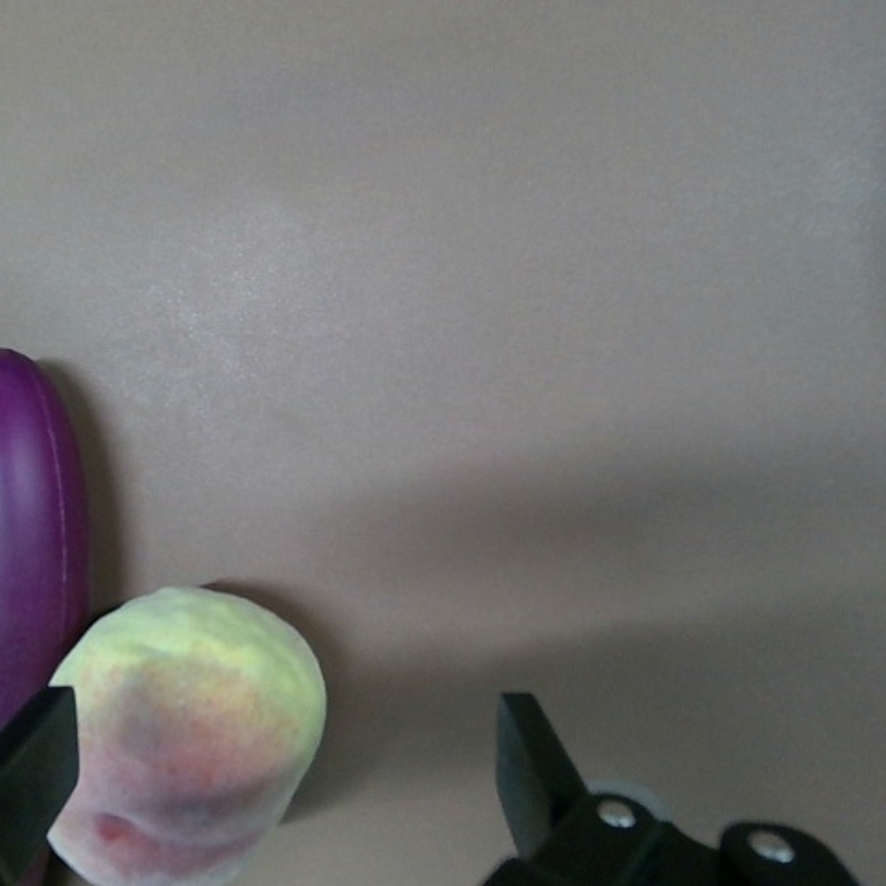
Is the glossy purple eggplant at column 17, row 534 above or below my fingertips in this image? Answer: above
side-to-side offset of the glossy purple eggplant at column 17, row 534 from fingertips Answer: left 7.8 cm
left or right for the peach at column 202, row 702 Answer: left
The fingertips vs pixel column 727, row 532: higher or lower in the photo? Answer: lower
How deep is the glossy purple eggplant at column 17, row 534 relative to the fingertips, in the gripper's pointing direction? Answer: 3.8 cm
